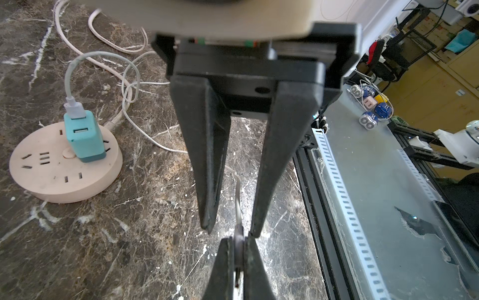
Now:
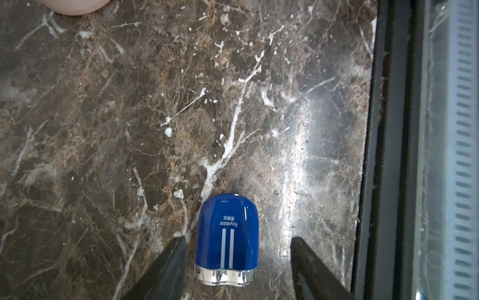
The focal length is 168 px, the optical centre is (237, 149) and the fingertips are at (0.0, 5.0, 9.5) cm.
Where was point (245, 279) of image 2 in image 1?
out of view
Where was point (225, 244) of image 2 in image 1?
out of view
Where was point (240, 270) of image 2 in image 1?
out of view
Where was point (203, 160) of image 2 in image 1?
out of view
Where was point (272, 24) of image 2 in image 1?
[241, 181]
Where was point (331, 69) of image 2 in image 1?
[283, 206]
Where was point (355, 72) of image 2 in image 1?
[296, 205]
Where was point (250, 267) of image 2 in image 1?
out of view
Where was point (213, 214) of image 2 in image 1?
out of view
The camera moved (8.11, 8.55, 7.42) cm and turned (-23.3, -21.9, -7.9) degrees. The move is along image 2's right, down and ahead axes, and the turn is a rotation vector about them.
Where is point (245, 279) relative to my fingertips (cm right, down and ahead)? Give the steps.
Match in image 1: out of view, so can't triangulate
Depth by eye ~ 13.8 cm
Right of the camera ~ 0.6 cm
Down from the camera ~ 10.0 cm
From the fingertips = (right, down, depth) - fingertips = (0.6, 10.0, 13.8) - (0.0, 5.0, 9.5) = (0.6, 5.0, 4.3) cm
Would the fingertips close on that exact spot? no
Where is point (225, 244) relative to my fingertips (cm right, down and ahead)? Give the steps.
Match in image 1: out of view, so can't triangulate
Depth by eye ~ 14.0 cm
Right of the camera ~ -1.0 cm
Down from the camera ~ 7.4 cm
From the fingertips = (right, down, depth) - fingertips = (-1.0, 7.4, 14.0) - (0.0, 5.0, 9.5) = (-1.0, 2.4, 4.5) cm
Would the fingertips close on that exact spot? no
